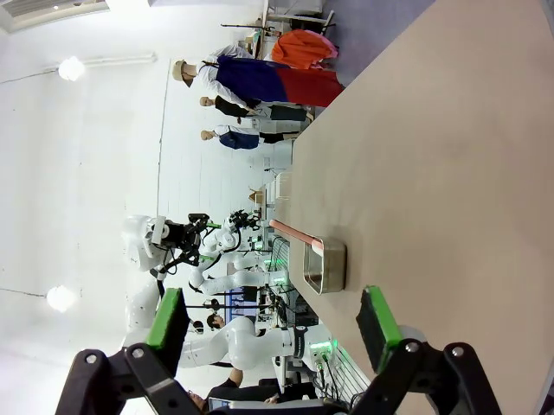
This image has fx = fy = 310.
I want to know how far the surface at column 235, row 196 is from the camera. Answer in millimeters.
About 4786 mm.
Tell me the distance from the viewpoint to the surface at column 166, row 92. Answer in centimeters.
Maybe 444.4 cm.
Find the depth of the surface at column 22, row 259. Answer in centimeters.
Looks like 364.2 cm.
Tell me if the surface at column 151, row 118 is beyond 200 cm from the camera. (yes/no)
yes
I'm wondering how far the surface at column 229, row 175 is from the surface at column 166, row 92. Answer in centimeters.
roughly 166.1 cm
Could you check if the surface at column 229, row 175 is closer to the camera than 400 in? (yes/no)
yes
